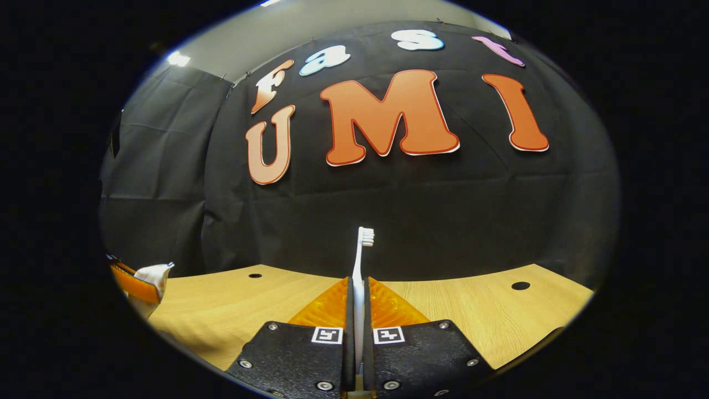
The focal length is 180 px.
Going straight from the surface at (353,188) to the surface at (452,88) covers 461 mm.
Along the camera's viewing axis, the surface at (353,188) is 505 mm out.
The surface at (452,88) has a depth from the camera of 349 mm.
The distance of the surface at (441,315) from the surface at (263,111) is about 996 mm.
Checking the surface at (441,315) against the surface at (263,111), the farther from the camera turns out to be the surface at (263,111).
